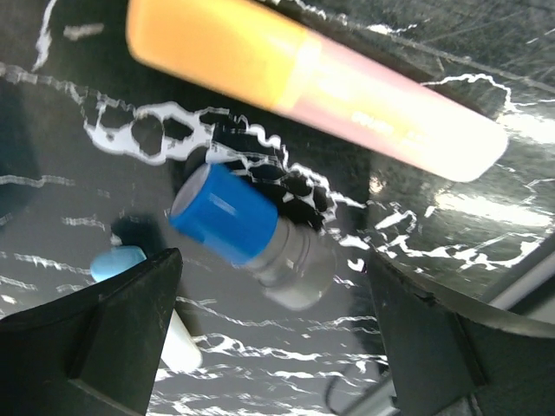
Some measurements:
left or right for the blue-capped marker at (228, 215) Left, as far as I can tell.
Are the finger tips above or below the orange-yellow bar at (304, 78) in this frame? In the frame, the finger tips are below the orange-yellow bar at (304, 78).
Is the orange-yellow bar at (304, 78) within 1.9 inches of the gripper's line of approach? No
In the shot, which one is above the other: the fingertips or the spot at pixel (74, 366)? In the shot, the fingertips are above the spot at pixel (74, 366).
